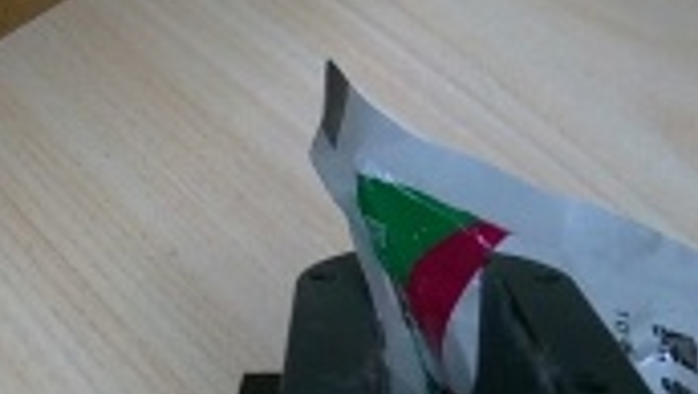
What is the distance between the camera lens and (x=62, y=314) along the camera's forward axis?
142 millimetres

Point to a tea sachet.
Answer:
(635,278)

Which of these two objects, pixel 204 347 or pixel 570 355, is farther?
pixel 204 347

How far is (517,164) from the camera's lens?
154 millimetres

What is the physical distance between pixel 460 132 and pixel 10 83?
87 mm

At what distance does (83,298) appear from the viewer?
143 millimetres

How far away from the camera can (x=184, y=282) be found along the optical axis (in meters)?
0.144

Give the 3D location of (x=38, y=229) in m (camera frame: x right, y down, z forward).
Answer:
(-0.054, 0.006, 0.152)

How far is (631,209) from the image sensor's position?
0.482 feet

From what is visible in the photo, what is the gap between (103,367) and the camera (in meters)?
0.136

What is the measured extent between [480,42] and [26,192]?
0.088 metres

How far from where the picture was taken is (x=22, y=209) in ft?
0.507

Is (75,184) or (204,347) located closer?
(204,347)

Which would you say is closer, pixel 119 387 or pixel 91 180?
pixel 119 387

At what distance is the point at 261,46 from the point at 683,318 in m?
0.096

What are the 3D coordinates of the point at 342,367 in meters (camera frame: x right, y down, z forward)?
(-0.001, 0.015, 0.078)

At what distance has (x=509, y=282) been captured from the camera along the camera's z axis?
0.093 metres

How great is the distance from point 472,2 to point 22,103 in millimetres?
89
